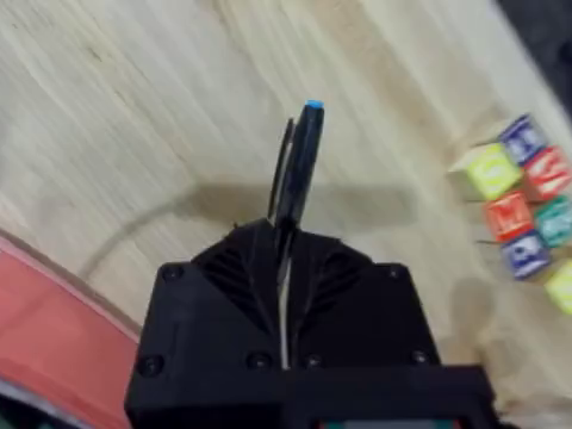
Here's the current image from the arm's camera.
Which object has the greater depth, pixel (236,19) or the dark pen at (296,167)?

pixel (236,19)

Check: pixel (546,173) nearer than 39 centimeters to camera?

yep

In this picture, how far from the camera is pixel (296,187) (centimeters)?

18.8 centimeters

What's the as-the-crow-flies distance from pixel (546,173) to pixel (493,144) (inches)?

1.8 inches

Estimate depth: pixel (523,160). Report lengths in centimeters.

30.5 centimeters

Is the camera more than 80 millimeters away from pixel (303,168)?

yep

